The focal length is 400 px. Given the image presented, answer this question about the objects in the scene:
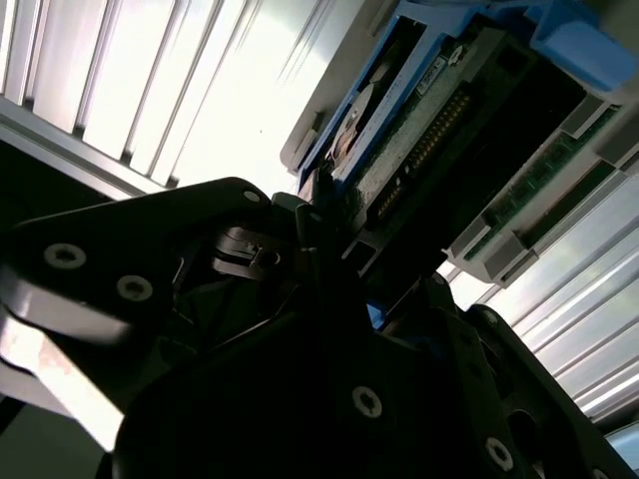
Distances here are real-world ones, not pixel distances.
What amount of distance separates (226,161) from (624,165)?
0.276 metres

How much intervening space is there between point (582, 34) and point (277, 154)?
231 millimetres

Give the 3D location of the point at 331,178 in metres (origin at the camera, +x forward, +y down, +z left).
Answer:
(0.165, -0.025, -0.006)

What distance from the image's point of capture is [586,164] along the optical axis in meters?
0.270

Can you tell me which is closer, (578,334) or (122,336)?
(122,336)

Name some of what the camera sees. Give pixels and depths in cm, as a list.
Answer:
- ribbed table (200, 90): 28.2 cm

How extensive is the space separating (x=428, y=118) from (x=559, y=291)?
0.979 ft

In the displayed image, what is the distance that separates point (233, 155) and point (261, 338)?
0.248m

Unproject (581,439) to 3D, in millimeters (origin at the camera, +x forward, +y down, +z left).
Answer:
(89, 46, -60)

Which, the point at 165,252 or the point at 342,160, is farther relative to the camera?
the point at 342,160

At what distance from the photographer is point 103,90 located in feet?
0.948

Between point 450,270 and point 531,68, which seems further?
point 450,270

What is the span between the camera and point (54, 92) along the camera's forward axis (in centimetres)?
29.3

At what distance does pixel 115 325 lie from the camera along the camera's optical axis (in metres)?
0.065

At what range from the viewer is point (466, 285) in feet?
1.130

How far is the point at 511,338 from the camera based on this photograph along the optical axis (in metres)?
0.120

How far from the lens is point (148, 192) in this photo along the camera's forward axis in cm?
32.7

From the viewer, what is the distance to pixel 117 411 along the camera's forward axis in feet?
0.203
